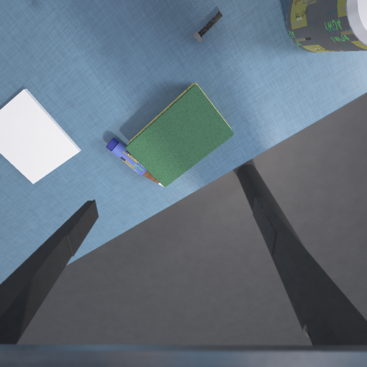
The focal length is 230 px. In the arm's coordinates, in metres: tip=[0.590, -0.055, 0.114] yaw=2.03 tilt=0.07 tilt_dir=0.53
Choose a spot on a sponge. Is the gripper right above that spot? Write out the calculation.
Sponge: at (179, 136)
Where the gripper would land: (180, 135)
Offset right in the picture ≈ -0.001 m
Offset up in the picture ≈ -0.002 m
Picture right, in the arm's axes = (cos(yaw), sin(yaw)) = (cos(2.03), sin(2.03)) = (-0.443, 0.896)
Picture up, in the arm's axes = (-sin(yaw), cos(yaw)) = (-0.896, -0.443)
Move = offset right × picture right + offset up × picture up = -0.001 × (-0.443, 0.896) + (-0.002) × (-0.896, -0.443) = (0.002, 0.000) m
Target = tip + move = (0.590, -0.055) + (0.002, 0.000) = (0.592, -0.055) m
Length of the move = √(0.002² + 0.000²) = 0.002 m
Lined up (within 0.02 m)? 0.002 < 0.02, so yes
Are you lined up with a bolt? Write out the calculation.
Bolt: at (207, 28)
Where the gripper would land: (180, 135)
Offset right in the picture ≈ 0.031 m
Offset up in the picture ≈ 0.105 m
Picture right, in the arm's axes = (cos(yaw), sin(yaw)) = (cos(2.03), sin(2.03)) = (-0.443, 0.896)
Picture up, in the arm's axes = (-sin(yaw), cos(yaw)) = (-0.896, -0.443)
Move = offset right × picture right + offset up × picture up = 0.031 × (-0.443, 0.896) + 0.105 × (-0.896, -0.443) = (-0.108, -0.019) m
Target = tip + move = (0.590, -0.055) + (-0.108, -0.019) = (0.482, -0.074) m
Length of the move = √((-0.108)² + (-0.019)²) = 0.110 m
Lined up (within 0.02 m)? 0.110 ≥ 0.02, so no
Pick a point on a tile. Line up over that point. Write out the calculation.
Tile: at (32, 137)
Where the gripper would land: (180, 135)
Offset right in the picture ≈ -0.188 m
Offset up in the picture ≈ -0.004 m
Picture right, in the arm's axes = (cos(yaw), sin(yaw)) = (cos(2.03), sin(2.03)) = (-0.443, 0.896)
Picture up, in the arm's axes = (-sin(yaw), cos(yaw)) = (-0.896, -0.443)
Move = offset right × picture right + offset up × picture up = -0.188 × (-0.443, 0.896) + (-0.004) × (-0.896, -0.443) = (0.087, -0.167) m
Target = tip + move = (0.590, -0.055) + (0.087, -0.167) = (0.677, -0.222) m
Length of the move = √(0.087² + (-0.167)²) = 0.188 m
Already lined up (within 0.02 m)? 0.188 ≥ 0.02, so no
